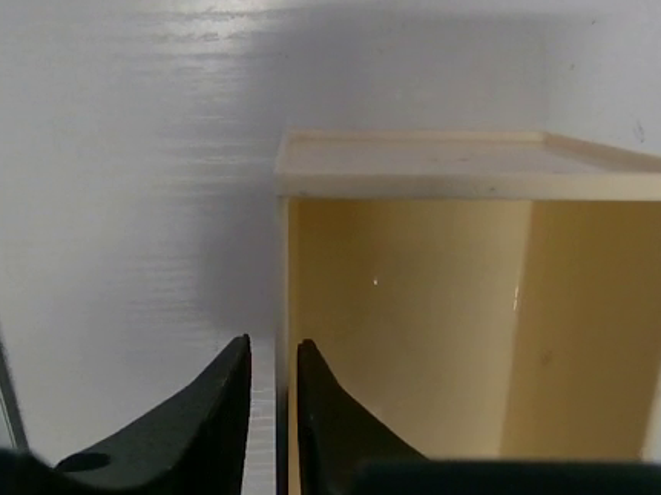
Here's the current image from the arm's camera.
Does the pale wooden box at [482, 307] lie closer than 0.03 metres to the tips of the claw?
no
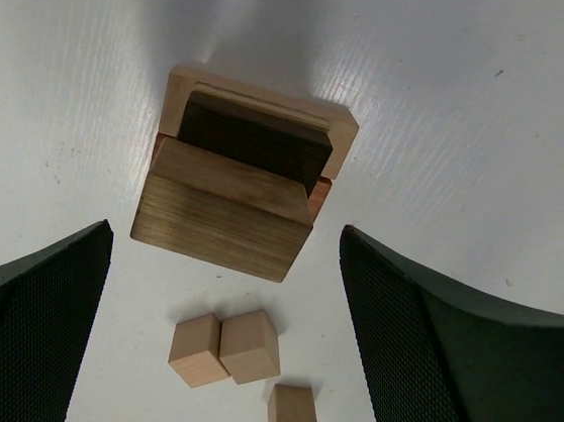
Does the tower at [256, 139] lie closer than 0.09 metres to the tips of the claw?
yes
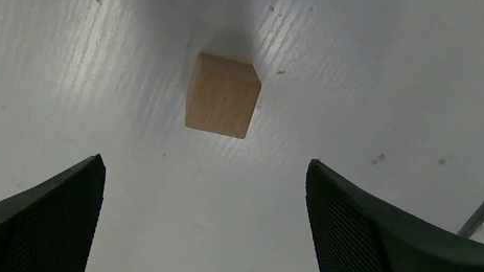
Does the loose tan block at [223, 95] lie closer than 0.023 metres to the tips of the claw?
no
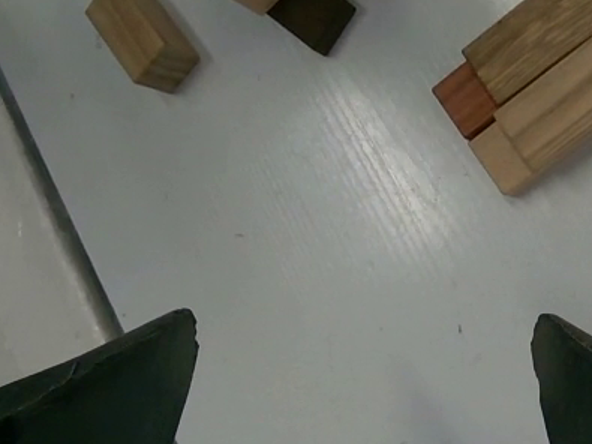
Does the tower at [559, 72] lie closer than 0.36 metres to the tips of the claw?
yes
